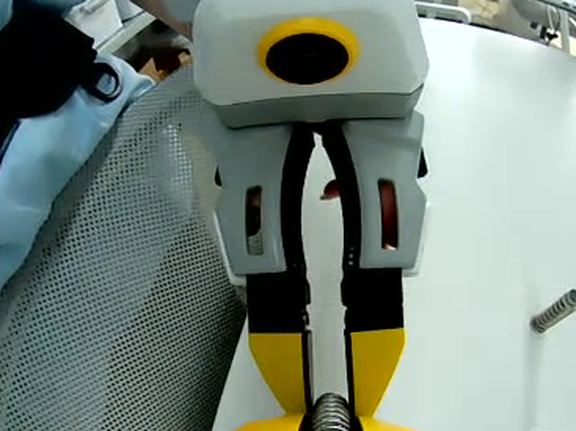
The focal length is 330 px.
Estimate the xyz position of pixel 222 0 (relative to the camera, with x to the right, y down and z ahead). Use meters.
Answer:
(-0.018, -0.054, 0.070)

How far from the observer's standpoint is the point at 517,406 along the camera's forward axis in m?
0.169

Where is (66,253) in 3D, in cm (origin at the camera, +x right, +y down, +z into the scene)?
(-15.4, 2.0, 19.3)

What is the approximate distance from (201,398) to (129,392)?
0.233 feet

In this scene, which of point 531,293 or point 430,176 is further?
point 430,176

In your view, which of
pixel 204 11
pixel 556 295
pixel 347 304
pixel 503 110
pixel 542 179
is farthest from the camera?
pixel 503 110

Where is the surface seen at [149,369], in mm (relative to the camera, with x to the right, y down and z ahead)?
(-113, 117, 227)

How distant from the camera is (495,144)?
318 mm

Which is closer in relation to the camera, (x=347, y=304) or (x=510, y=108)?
(x=347, y=304)

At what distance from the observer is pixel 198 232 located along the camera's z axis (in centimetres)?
28.8

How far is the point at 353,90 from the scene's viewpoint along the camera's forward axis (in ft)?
0.323

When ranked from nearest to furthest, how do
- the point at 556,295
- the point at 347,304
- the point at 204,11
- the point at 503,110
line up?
the point at 204,11 < the point at 347,304 < the point at 556,295 < the point at 503,110

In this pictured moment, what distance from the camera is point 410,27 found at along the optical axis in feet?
0.239

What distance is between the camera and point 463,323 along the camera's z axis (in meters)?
0.218

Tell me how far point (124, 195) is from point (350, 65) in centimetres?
20.4

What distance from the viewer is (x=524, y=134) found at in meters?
0.323

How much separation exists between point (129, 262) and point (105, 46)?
121.8 cm

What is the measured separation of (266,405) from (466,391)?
14.8 centimetres

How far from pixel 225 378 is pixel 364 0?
30.5 cm

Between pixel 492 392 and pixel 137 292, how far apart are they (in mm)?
278

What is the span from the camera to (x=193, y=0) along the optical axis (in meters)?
0.089

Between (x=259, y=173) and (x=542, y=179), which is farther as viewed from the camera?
(x=542, y=179)

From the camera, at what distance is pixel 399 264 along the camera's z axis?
112mm
